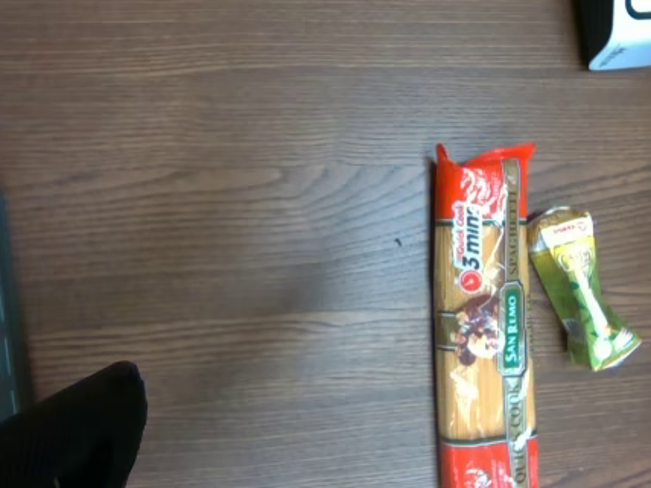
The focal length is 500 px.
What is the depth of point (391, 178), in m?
0.439
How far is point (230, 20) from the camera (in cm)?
42.4
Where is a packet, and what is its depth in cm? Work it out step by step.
Pixel: (604, 341)
Endpoints: (549, 210), (612, 365)
Span in the image = √((612 − 549)² + (365 − 210)²) = 167 px
Real span ≈ 13.9 cm
Depth = focal length × real span / span in the image = 500 × 13.9 / 167 = 41.6 cm
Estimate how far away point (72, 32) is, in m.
0.401
